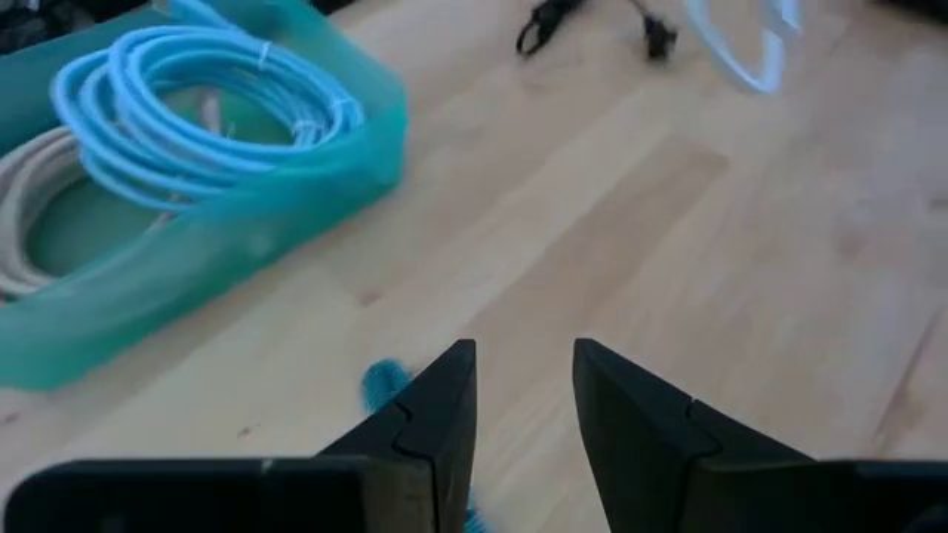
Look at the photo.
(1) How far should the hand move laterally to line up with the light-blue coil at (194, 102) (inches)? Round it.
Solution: Something like 7 inches to the left.
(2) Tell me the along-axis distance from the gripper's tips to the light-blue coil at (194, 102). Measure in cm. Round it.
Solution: 22 centimeters more.
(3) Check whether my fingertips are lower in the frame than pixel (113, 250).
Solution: Yes.
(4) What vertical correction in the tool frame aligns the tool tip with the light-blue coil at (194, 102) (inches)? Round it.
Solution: The gripper should go 2 inches up.
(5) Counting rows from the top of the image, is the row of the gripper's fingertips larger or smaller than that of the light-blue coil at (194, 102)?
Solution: The row number is larger for the gripper's fingertips.
